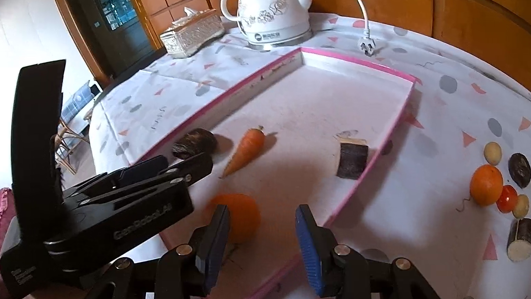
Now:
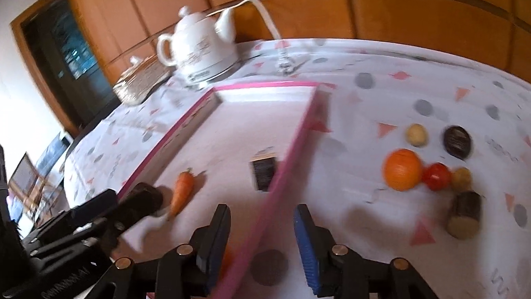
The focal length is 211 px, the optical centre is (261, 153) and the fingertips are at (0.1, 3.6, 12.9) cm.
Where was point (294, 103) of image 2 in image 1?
[386, 89]
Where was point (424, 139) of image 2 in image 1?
[499, 159]
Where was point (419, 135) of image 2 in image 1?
[495, 154]
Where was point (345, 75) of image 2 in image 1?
[428, 73]
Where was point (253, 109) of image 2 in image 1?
[340, 82]
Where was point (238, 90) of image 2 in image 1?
[327, 58]
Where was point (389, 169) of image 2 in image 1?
[479, 181]
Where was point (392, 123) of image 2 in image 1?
[472, 135]
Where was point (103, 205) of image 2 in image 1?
[155, 168]
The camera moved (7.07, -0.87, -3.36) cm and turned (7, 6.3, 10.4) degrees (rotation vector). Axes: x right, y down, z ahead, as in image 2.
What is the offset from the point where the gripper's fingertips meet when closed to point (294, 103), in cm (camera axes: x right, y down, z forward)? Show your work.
Match in image 1: (386, 89)
Lens distortion: too large to triangulate
Depth by eye ≈ 29.0 cm
Right of the camera = (x - centre x) × depth / focal length = (294 - 261) × 29.0 / 211 = 4.5 cm
Down from the camera = (y - centre y) × depth / focal length = (103 - 153) × 29.0 / 211 = -6.9 cm
From the fingertips = (right, down, depth) - fingertips = (4.5, -6.9, 29.0) - (0.1, 3.6, 12.9) = (4.4, -10.5, 16.1) cm
Would closing now pinch that exact spot? no
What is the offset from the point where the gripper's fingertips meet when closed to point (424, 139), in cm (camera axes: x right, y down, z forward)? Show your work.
Match in image 1: (499, 159)
Lens distortion: too large to triangulate
Depth by eye ≈ 18.0 cm
Right of the camera ≈ 17.8 cm
Down from the camera ≈ -1.5 cm
From the fingertips = (right, down, depth) - fingertips = (17.8, -1.5, 18.0) - (0.1, 3.6, 12.9) = (17.7, -5.1, 5.1) cm
Would closing now pinch that exact spot? no
